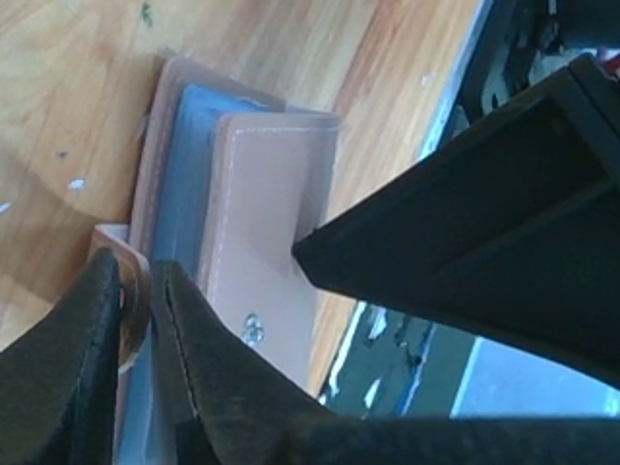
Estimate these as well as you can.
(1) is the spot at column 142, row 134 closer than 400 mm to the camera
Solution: Yep
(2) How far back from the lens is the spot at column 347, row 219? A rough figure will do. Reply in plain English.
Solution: Maybe 212 mm.
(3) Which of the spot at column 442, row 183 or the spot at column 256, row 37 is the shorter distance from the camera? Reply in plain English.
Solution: The spot at column 442, row 183, by the look of it.
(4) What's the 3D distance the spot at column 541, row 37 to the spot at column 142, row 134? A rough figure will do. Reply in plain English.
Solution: About 275 mm apart.
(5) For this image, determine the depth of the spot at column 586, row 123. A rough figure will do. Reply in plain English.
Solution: Roughly 175 mm from the viewpoint.
